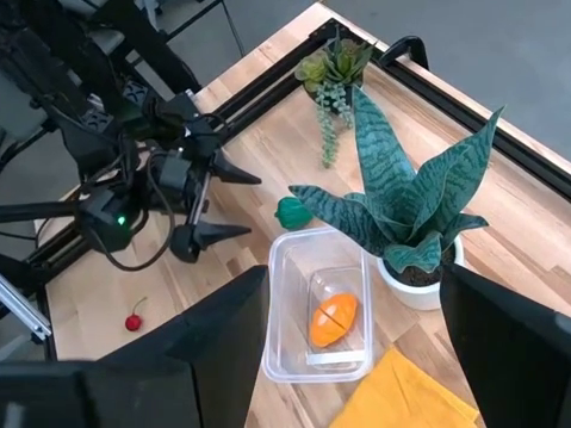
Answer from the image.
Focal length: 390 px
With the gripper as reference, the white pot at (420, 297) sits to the right.
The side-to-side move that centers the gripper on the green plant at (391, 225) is 5.0 cm right.
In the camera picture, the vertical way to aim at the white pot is down.
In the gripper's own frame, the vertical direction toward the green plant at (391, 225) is down.
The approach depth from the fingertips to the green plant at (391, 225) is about 23.0 cm.
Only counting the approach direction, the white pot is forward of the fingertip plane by 26.7 cm.
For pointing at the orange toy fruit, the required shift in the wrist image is down.
